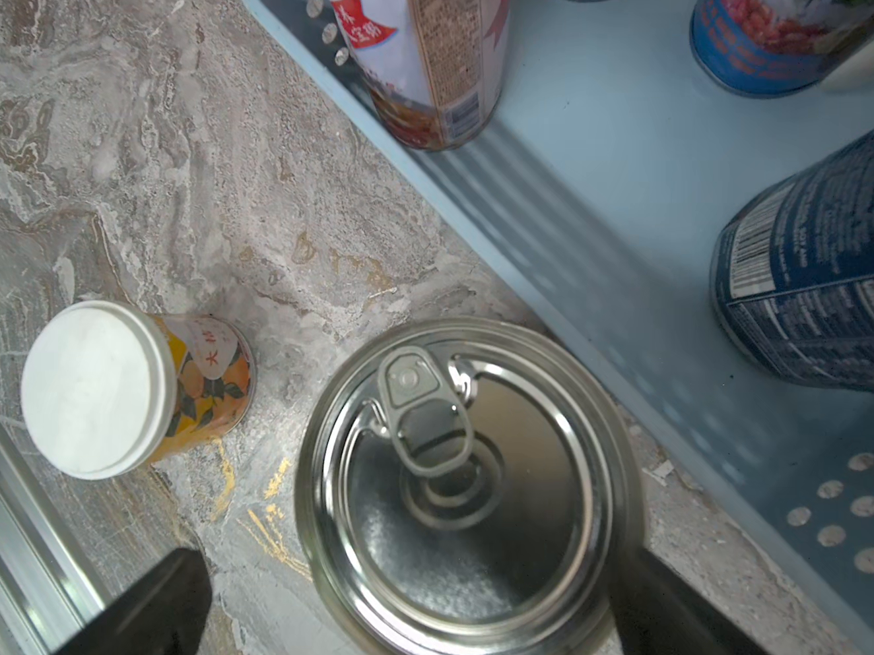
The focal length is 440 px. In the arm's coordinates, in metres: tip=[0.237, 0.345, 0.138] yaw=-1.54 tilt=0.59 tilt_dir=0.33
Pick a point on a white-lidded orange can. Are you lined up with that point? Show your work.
White-lidded orange can: pixel (99, 387)
Going straight down, the gripper lands at: (431, 539)
Error right in the picture ≈ -0.137 m
Error up in the picture ≈ 0.032 m
Picture right, in the arm's axes = (cos(yaw), sin(yaw)) = (cos(-1.54), sin(-1.54)) = (0.031, -1.000)
Picture up, in the arm's axes = (-sin(yaw), cos(yaw)) = (1.000, 0.031)
Move = error right * picture right + error up * picture up = -0.137 * (0.031, -1.000) + 0.032 * (1.000, 0.031) = (0.028, 0.138) m
Goal = tip + move = (0.237, 0.345) + (0.028, 0.138) = (0.265, 0.483) m
Length of the move = sqrt(0.028^2 + 0.138^2) = 0.141 m
Lined up (within 0.02 m)? 0.141 >= 0.02, so no
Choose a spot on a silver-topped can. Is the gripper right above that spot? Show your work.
Silver-topped can: pixel (467, 504)
Going straight down, the gripper lands at: (431, 539)
Error right in the picture ≈ 0.008 m
Error up in the picture ≈ 0.009 m
Picture right, in the arm's axes = (cos(yaw), sin(yaw)) = (cos(-1.54), sin(-1.54)) = (0.031, -1.000)
Picture up, in the arm's axes = (-sin(yaw), cos(yaw)) = (1.000, 0.031)
Move = error right * picture right + error up * picture up = 0.008 * (0.031, -1.000) + 0.009 * (1.000, 0.031) = (0.009, -0.008) m
Goal = tip + move = (0.237, 0.345) + (0.009, -0.008) = (0.246, 0.337) m
Length of the move = sqrt(0.009^2 + (-0.008)^2) = 0.012 m
Lined up (within 0.02 m)? 0.012 < 0.02, so yes
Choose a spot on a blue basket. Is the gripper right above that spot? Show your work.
Blue basket: pixel (594, 154)
Going straight down, the gripper lands at: (431, 539)
Error right in the picture ≈ 0.061 m
Error up in the picture ≈ 0.137 m
Picture right, in the arm's axes = (cos(yaw), sin(yaw)) = (cos(-1.54), sin(-1.54)) = (0.031, -1.000)
Picture up, in the arm's axes = (-sin(yaw), cos(yaw)) = (1.000, 0.031)
Move = error right * picture right + error up * picture up = 0.061 * (0.031, -1.000) + 0.137 * (1.000, 0.031) = (0.139, -0.057) m
Goal = tip + move = (0.237, 0.345) + (0.139, -0.057) = (0.376, 0.288) m
Length of the move = sqrt(0.139^2 + (-0.057)^2) = 0.150 m
Lined up (within 0.02 m)? 0.150 >= 0.02, so no
